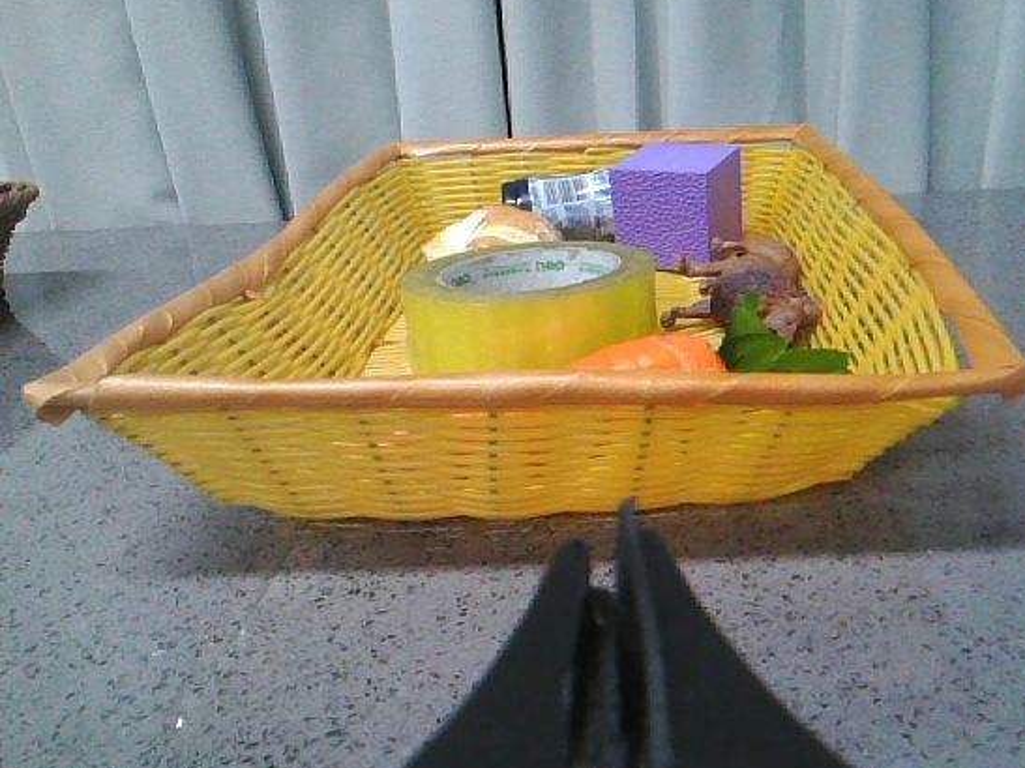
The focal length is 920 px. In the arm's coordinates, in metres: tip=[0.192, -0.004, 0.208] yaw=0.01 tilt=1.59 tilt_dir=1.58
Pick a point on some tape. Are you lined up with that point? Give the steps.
Tape: at (533, 306)
Going straight down, the gripper lands: below the image
Gap right in the image: about -0.031 m
Gap up in the image: about 0.239 m
Image right, in the arm's axes = (cos(yaw), sin(yaw)) = (cos(0.01), sin(0.01)) = (1.000, 0.010)
Image up, in the arm's axes = (-sin(yaw), cos(yaw)) = (-0.010, 1.000)
Move = gap right * image right + gap up * image up = -0.031 * (1.000, 0.010) + 0.239 * (-0.010, 1.000) = (-0.033, 0.239) m
New position = tip + move = (0.192, -0.004) + (-0.033, 0.239) = (0.159, 0.235) m
Distance to move = sqrt((-0.033)^2 + 0.239^2) = 0.241 m
Lined up (within 0.02 m)? 0.241 >= 0.02, so no
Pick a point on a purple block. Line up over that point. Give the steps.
Purple block: at (679, 201)
Going straight down, the gripper lands: below the image
Gap right in the image: about 0.040 m
Gap up in the image: about 0.417 m
Image right, in the arm's axes = (cos(yaw), sin(yaw)) = (cos(0.01), sin(0.01)) = (1.000, 0.010)
Image up, in the arm's axes = (-sin(yaw), cos(yaw)) = (-0.010, 1.000)
Move = gap right * image right + gap up * image up = 0.040 * (1.000, 0.010) + 0.417 * (-0.010, 1.000) = (0.036, 0.417) m
New position = tip + move = (0.192, -0.004) + (0.036, 0.417) = (0.228, 0.413) m
Distance to move = sqrt(0.036^2 + 0.417^2) = 0.419 m
Lined up to begin with (within 0.02 m)? 0.419 >= 0.02, so no
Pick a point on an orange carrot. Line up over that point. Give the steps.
Orange carrot: at (647, 354)
Going straight down, the gripper lands: below the image
Gap right in the image: about 0.011 m
Gap up in the image: about 0.211 m
Image right, in the arm's axes = (cos(yaw), sin(yaw)) = (cos(0.01), sin(0.01)) = (1.000, 0.010)
Image up, in the arm's axes = (-sin(yaw), cos(yaw)) = (-0.010, 1.000)
Move = gap right * image right + gap up * image up = 0.011 * (1.000, 0.010) + 0.211 * (-0.010, 1.000) = (0.009, 0.211) m
New position = tip + move = (0.192, -0.004) + (0.009, 0.211) = (0.201, 0.207) m
Distance to move = sqrt(0.009^2 + 0.211^2) = 0.211 m
Lined up to begin with (within 0.02 m)? 0.211 >= 0.02, so no
